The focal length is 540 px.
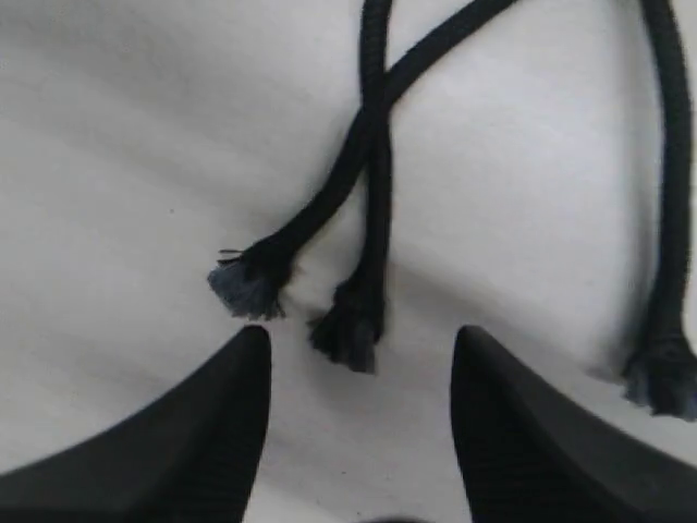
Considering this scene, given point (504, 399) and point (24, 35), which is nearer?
point (504, 399)

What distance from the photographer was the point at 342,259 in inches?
6.15

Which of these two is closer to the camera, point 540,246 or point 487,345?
point 487,345

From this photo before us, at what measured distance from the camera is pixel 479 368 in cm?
9.8

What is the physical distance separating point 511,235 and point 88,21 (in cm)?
13.3

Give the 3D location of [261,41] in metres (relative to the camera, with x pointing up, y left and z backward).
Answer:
(0.054, 0.023, -0.149)

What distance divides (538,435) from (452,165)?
0.09 metres

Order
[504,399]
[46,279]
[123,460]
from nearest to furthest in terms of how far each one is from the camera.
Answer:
[123,460] < [504,399] < [46,279]

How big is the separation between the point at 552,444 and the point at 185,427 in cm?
4.9

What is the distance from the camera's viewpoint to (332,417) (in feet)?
0.54

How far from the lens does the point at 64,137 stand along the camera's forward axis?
15.8cm

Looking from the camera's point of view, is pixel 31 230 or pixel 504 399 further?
pixel 31 230

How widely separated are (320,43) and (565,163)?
74mm

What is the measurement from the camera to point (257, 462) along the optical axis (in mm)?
108

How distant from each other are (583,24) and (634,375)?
0.10m

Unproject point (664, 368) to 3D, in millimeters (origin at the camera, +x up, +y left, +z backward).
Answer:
(-34, -84, -143)

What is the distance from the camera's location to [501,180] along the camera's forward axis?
0.15 meters

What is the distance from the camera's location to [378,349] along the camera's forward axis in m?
0.16

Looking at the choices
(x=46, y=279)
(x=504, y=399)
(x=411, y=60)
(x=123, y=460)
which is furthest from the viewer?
(x=46, y=279)

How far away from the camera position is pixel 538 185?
0.15 meters

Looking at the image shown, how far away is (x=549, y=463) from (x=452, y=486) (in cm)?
10.8

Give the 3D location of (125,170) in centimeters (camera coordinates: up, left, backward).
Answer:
(2.0, 6.5, -15.8)

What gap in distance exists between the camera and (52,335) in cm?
16.8
